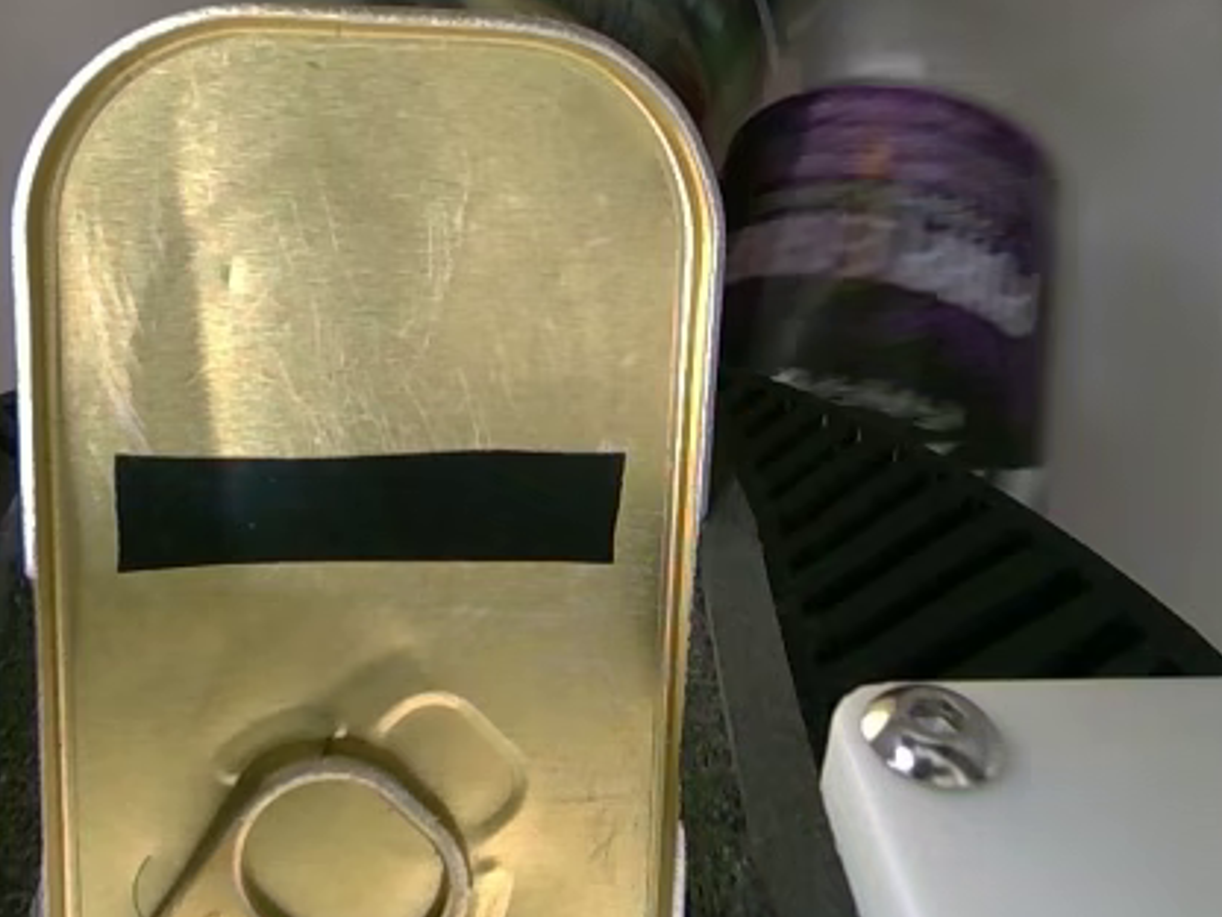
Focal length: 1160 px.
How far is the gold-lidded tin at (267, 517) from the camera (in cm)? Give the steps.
True size ≈ 5.4 cm
Edges: (27, 517), (697, 517)
Size in pixels = 697 - 27 = 670 px
Depth = focal length · true size / size in pixels = 1160 · 5.4 / 670 = 9.3 cm
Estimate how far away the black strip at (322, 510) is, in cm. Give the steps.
True size ≈ 4.0 cm
Edges: (119, 514), (618, 506)
Size in pixels = √((618 - 119)² + (514 - 506)²) = 499 px
Depth = focal length · true size / size in pixels = 1160 · 4.0 / 499 = 9.3 cm
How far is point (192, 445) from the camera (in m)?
0.092
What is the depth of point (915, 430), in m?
0.149
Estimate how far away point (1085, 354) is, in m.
0.214
